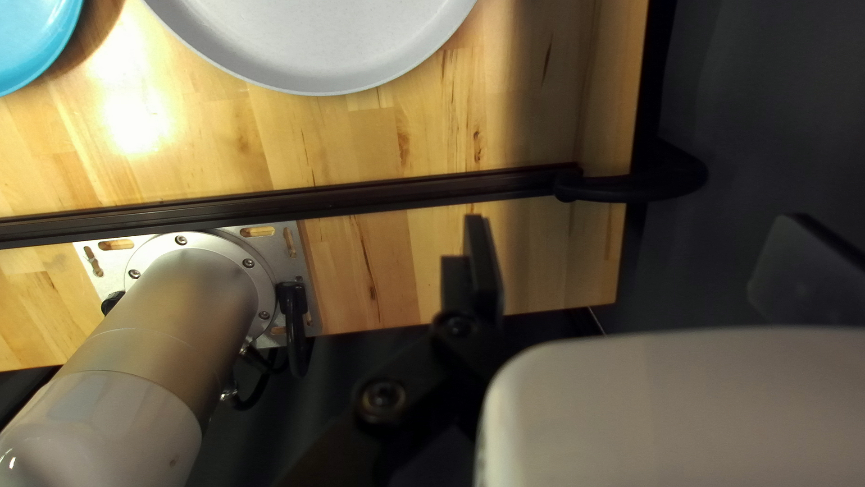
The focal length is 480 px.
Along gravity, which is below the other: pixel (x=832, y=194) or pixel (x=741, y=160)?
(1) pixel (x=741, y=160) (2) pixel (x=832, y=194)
(1)
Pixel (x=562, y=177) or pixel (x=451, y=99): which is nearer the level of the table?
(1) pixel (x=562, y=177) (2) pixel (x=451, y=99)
(2)
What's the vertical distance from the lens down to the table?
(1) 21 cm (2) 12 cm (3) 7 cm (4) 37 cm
(4)
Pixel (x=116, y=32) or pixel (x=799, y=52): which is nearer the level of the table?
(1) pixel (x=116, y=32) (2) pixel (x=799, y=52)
(1)
